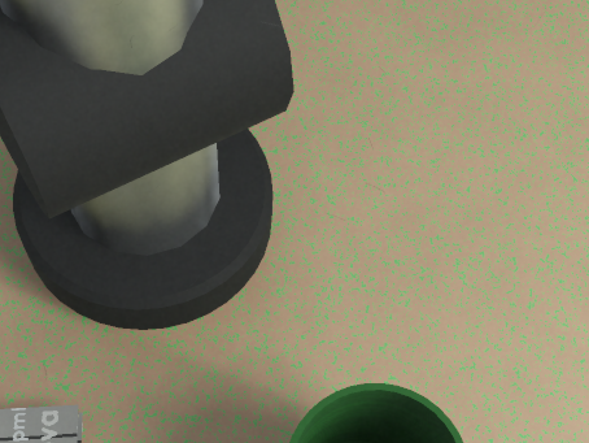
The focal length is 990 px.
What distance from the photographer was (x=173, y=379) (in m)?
0.493

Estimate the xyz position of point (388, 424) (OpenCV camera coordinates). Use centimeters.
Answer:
(4.2, 9.2, 44.5)

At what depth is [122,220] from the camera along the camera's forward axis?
45.3 centimetres

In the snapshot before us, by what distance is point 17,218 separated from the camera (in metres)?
0.493

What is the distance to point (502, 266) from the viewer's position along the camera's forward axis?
528mm

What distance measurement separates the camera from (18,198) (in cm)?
49.6

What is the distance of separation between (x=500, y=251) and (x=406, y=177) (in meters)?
0.067

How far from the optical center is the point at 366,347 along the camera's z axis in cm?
50.4

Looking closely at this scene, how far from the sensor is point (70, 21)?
0.331 metres

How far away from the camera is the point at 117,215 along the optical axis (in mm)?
449

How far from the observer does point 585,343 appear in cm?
51.0

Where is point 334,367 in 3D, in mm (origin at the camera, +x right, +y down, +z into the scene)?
(20, 73, 499)

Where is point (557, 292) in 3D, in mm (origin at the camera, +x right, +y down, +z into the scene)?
(141, 38, 522)
